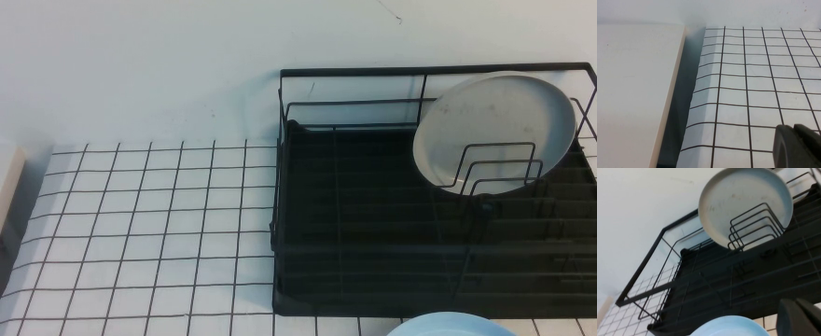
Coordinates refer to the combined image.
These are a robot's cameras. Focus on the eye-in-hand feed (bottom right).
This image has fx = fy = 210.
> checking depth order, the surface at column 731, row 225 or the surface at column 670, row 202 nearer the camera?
surface at column 731, row 225
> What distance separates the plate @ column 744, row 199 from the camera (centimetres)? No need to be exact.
48
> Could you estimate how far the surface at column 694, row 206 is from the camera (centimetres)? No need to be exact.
62
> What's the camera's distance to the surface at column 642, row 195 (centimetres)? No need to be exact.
62
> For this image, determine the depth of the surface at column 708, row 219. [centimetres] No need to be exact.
50
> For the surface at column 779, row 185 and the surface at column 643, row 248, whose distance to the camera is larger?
surface at column 643, row 248
